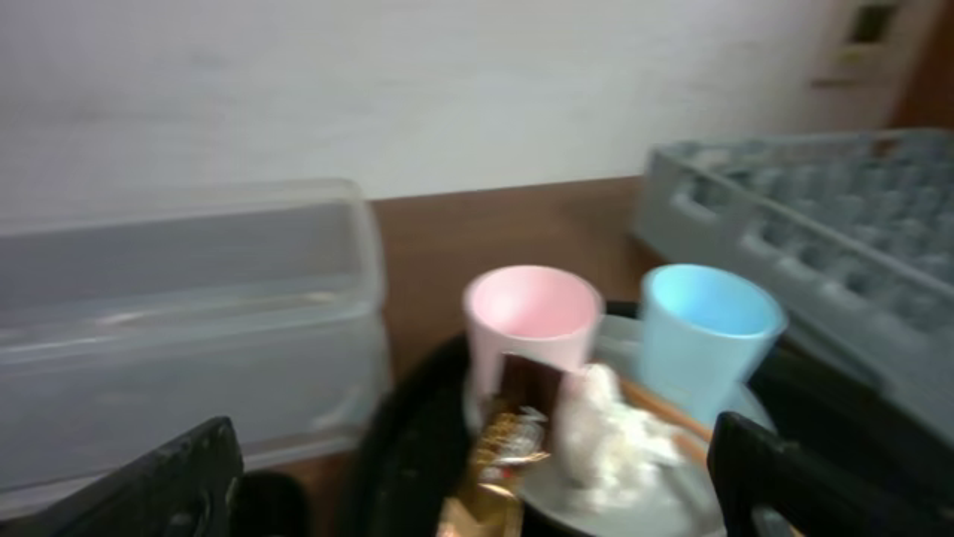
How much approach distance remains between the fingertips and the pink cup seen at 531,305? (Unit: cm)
20.1
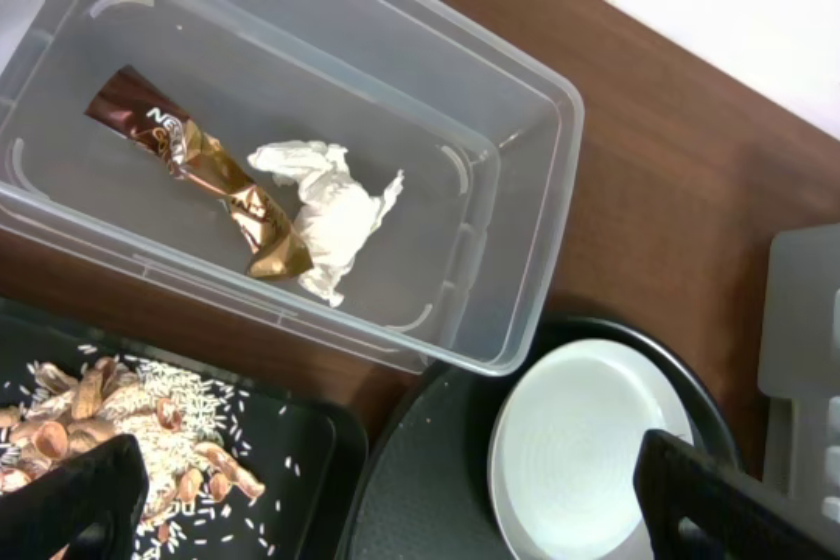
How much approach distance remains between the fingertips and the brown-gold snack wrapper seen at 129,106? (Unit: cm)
21.8
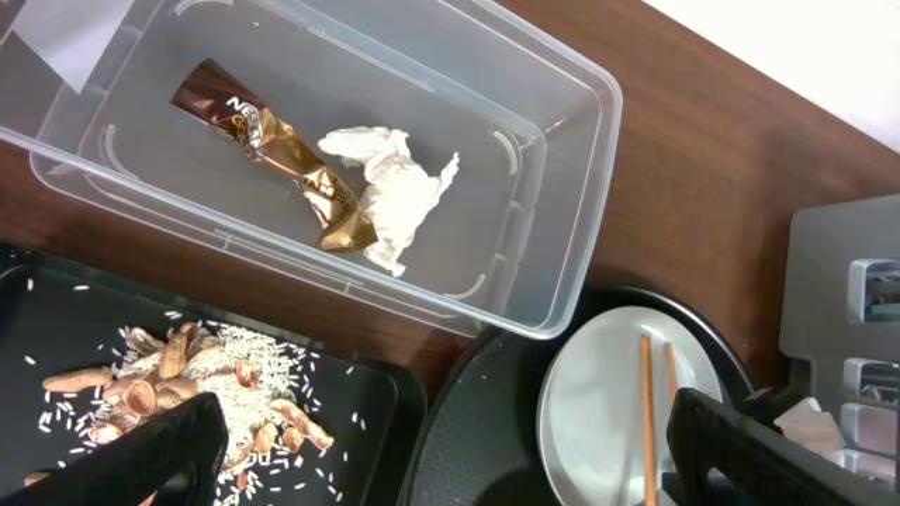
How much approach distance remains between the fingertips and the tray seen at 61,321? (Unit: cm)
15.0
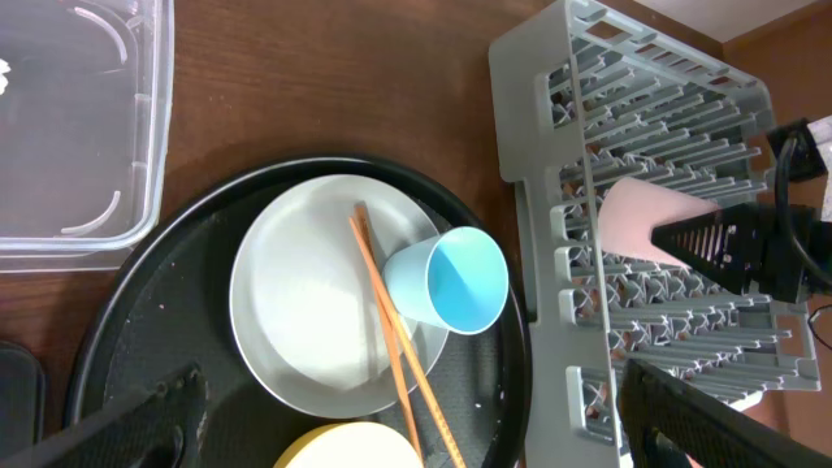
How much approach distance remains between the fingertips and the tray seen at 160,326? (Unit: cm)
15.0
